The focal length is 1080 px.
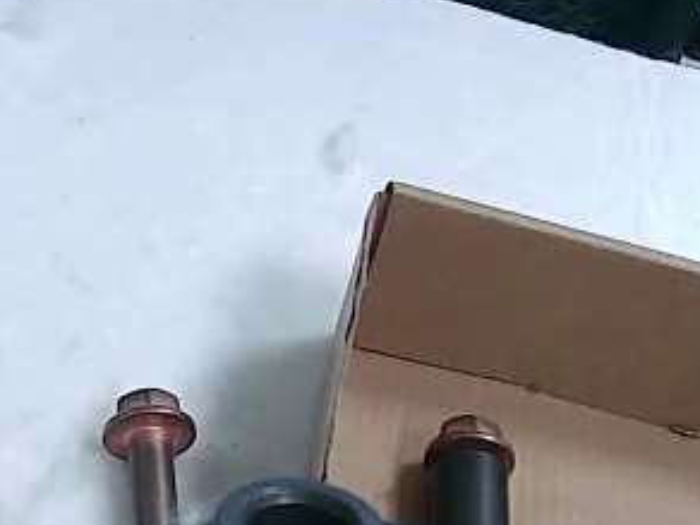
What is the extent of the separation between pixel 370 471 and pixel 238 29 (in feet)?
0.76

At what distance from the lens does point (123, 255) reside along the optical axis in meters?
0.34

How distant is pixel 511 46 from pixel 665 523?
267mm

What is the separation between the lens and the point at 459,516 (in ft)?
0.92

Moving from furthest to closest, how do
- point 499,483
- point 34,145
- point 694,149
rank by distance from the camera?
point 694,149 → point 34,145 → point 499,483

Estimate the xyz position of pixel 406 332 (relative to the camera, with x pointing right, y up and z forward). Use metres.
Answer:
(0.017, -0.021, 0.334)

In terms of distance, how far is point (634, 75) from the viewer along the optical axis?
20.71 inches

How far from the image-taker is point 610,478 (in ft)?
1.08

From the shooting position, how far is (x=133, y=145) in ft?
1.28

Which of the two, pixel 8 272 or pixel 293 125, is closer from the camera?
pixel 8 272

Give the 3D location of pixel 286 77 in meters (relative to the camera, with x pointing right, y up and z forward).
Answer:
(-0.026, 0.074, 0.451)

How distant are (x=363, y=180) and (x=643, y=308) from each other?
0.13 meters

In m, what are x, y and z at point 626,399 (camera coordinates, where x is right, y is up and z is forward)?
(0.089, -0.044, 0.348)

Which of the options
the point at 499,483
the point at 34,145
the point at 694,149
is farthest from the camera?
the point at 694,149

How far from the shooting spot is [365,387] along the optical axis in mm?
328

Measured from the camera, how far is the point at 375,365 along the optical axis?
33.7cm

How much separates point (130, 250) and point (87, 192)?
3.0 cm

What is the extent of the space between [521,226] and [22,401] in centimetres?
14.5

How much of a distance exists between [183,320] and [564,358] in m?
0.12

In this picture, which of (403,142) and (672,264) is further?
(403,142)

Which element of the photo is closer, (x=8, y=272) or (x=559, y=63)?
(x=8, y=272)

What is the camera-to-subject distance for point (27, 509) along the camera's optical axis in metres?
0.27

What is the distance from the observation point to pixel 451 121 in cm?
46.0
